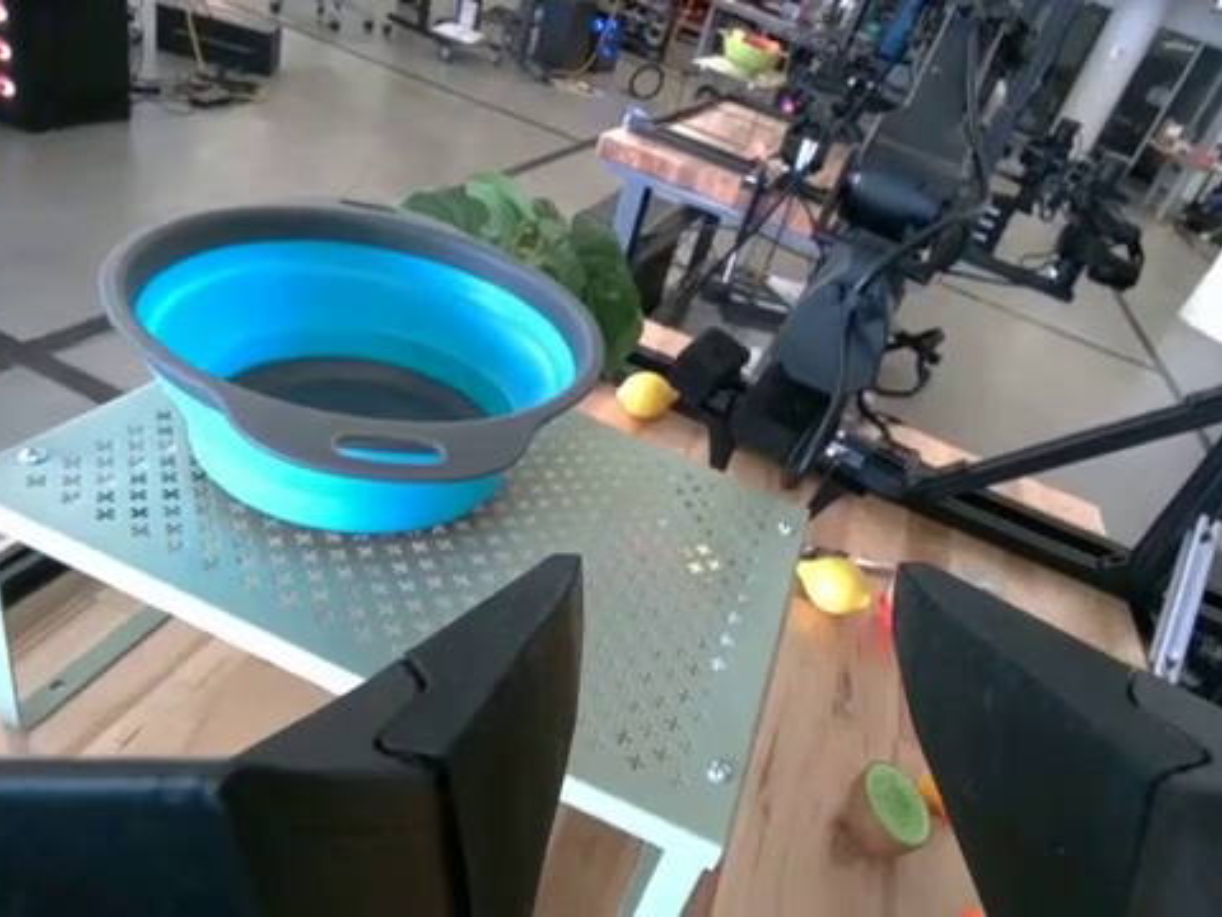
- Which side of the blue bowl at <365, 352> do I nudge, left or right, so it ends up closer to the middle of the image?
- left
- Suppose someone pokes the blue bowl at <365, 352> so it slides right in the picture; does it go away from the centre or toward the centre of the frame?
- toward the centre
